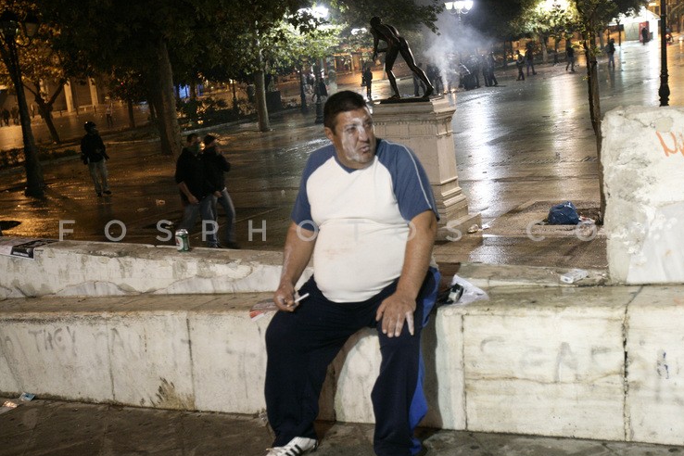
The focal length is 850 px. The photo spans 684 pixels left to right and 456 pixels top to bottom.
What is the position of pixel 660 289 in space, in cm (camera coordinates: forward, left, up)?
(410, -154, -30)

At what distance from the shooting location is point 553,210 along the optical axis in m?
10.2

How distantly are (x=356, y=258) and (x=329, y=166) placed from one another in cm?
49

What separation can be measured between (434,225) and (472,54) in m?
43.3

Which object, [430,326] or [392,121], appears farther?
[392,121]

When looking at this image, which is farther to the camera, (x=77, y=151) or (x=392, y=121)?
(x=77, y=151)

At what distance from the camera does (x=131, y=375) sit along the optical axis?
520 cm

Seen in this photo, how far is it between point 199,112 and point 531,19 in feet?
65.5

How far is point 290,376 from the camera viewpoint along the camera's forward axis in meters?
4.20

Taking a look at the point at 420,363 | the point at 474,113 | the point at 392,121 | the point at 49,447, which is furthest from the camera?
the point at 474,113

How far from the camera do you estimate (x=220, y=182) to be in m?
11.0

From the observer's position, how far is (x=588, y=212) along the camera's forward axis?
10.8 meters

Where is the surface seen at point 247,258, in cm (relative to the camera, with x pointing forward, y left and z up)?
(549, 60, -19)

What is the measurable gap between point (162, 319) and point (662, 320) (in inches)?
109

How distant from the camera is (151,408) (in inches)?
203

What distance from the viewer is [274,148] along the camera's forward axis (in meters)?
24.6

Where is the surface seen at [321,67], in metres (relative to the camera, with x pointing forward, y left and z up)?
(38.89, 0.95, 7.34)

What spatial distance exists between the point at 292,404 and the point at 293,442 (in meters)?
0.19

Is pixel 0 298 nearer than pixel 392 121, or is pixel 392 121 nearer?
pixel 0 298

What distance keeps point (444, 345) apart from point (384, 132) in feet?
21.6

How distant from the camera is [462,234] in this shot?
10.4 metres

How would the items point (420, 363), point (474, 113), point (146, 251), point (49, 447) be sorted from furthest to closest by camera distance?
point (474, 113)
point (146, 251)
point (49, 447)
point (420, 363)

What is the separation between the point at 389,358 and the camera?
12.8ft
